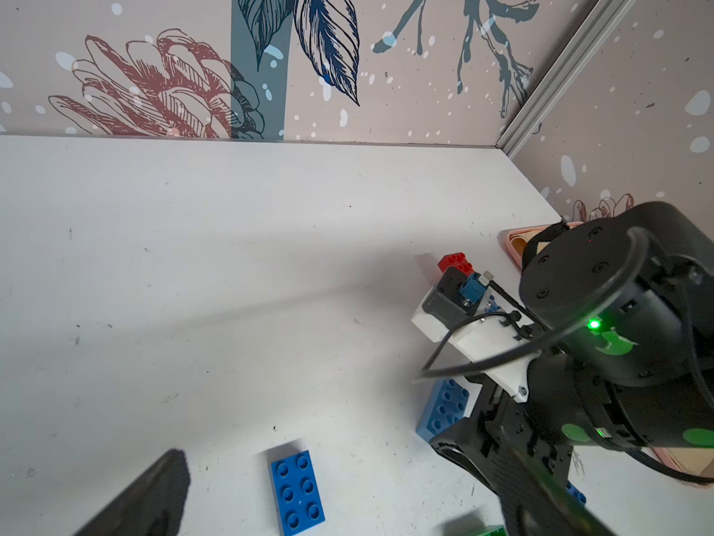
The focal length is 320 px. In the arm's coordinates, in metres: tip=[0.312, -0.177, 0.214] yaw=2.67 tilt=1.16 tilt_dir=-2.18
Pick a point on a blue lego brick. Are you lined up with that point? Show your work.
Blue lego brick: pixel (300, 509)
Going straight down, the gripper lands at: (259, 516)
Error right in the image ≈ 0.027 m
Error up in the image ≈ 0.004 m
Image right, in the arm's axes = (cos(yaw), sin(yaw)) = (cos(2.67), sin(2.67)) = (-0.891, 0.454)
Image up, in the arm's axes = (-sin(yaw), cos(yaw)) = (-0.454, -0.891)
Move = error right × image right + error up × image up = 0.027 × (-0.891, 0.454) + 0.004 × (-0.454, -0.891) = (-0.026, 0.009) m
Target = tip + move = (0.312, -0.177) + (-0.026, 0.009) = (0.286, -0.168) m
Length of the move = √((-0.026)² + 0.009²) = 0.028 m
Lined up (within 0.02 m)? 0.028 ≥ 0.02, so no
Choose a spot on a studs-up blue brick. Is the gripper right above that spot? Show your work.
Studs-up blue brick: pixel (449, 397)
Going straight down, the gripper lands at: (259, 516)
Error right in the image ≈ 0.173 m
Error up in the image ≈ 0.095 m
Image right, in the arm's axes = (cos(yaw), sin(yaw)) = (cos(2.67), sin(2.67)) = (-0.891, 0.454)
Image up, in the arm's axes = (-sin(yaw), cos(yaw)) = (-0.454, -0.891)
Move = error right × image right + error up × image up = 0.173 × (-0.891, 0.454) + 0.095 × (-0.454, -0.891) = (-0.197, -0.006) m
Target = tip + move = (0.312, -0.177) + (-0.197, -0.006) = (0.115, -0.183) m
Length of the move = √((-0.197)² + (-0.006)²) = 0.197 m
Lined up (within 0.02 m)? 0.197 ≥ 0.02, so no
